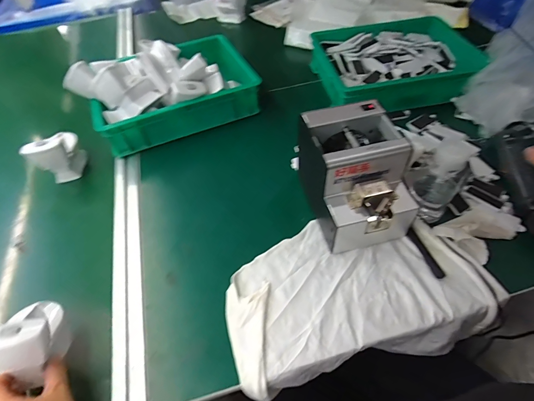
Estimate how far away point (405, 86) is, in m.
0.72
